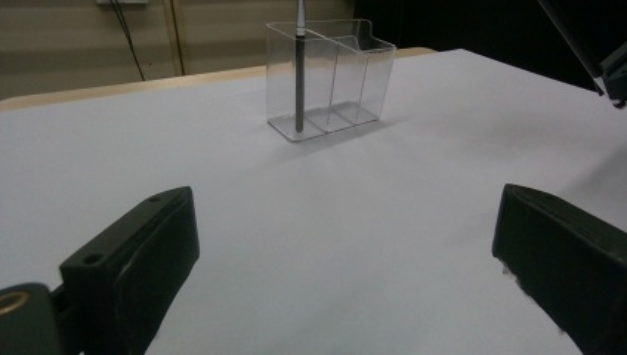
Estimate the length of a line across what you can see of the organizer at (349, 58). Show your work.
Physical size ~ 13.2 cm
Opposite edges: (266, 80), (388, 80)
Size in pixels = 388 - 266 = 122 px
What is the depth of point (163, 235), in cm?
6.9
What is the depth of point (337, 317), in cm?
18.0
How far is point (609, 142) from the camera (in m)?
0.389
